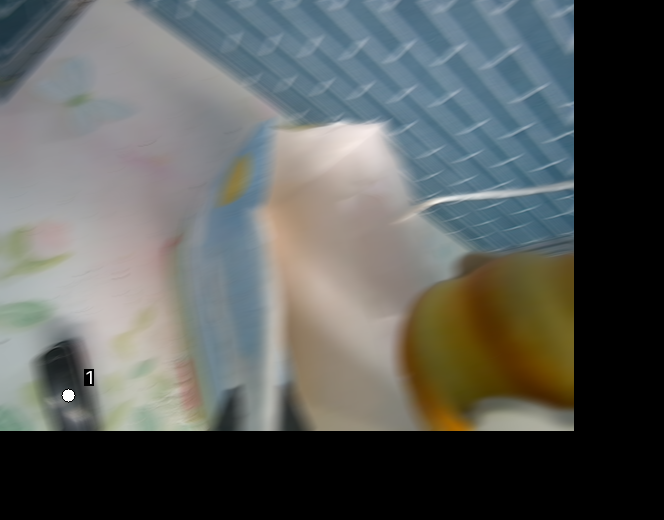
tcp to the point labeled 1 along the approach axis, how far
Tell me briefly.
Roughly 104 mm ahead of the tips.
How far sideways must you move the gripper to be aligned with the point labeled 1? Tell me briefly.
Something like 178 mm to the left.
